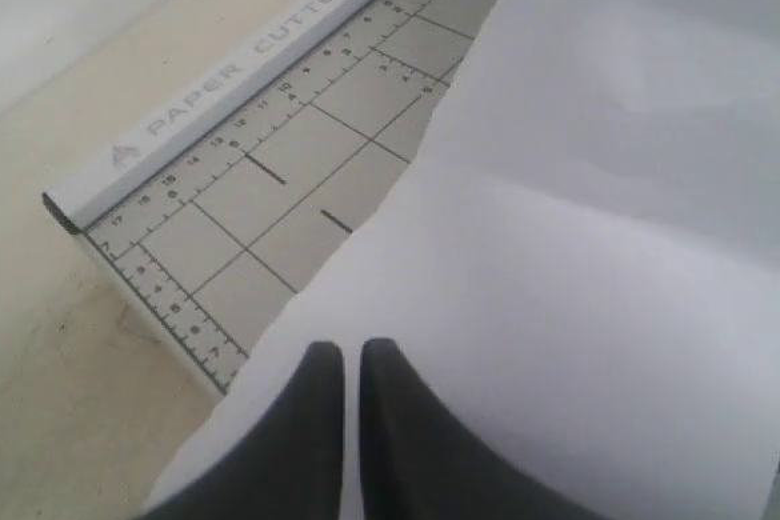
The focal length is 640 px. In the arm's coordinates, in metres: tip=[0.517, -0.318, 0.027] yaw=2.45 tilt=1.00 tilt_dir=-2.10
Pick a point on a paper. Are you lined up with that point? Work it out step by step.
Paper: at (568, 262)
Going straight down, the gripper lands at: (370, 439)
Offset right in the picture ≈ 0.050 m
Offset up in the picture ≈ 0.040 m
Picture right, in the arm's axes = (cos(yaw), sin(yaw)) = (cos(2.45), sin(2.45)) = (-0.770, 0.638)
Picture up, in the arm's axes = (-sin(yaw), cos(yaw)) = (-0.638, -0.770)
Move = offset right × picture right + offset up × picture up = 0.050 × (-0.770, 0.638) + 0.040 × (-0.638, -0.770) = (-0.064, 0.001) m
Goal = tip + move = (0.517, -0.318) + (-0.064, 0.001) = (0.453, -0.317) m
Length of the move = √((-0.064)² + 0.001²) = 0.064 m
Lined up (within 0.02 m)? 0.064 ≥ 0.02, so no
